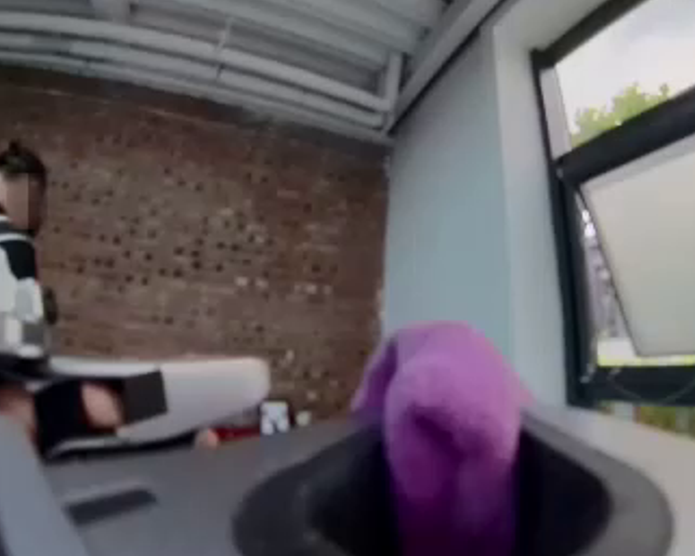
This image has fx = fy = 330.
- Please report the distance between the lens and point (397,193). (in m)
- Approx. 1.91 meters
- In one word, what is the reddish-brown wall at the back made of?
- Brick
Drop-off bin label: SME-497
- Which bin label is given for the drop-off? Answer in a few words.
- Bin SME-497
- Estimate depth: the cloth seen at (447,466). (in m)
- Approx. 0.08 meters
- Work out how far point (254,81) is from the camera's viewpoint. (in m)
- Approx. 1.63 meters
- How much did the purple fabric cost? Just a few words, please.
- Can't tell from the photo.
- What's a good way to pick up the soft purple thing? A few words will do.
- Pinch a fold and lift gently.
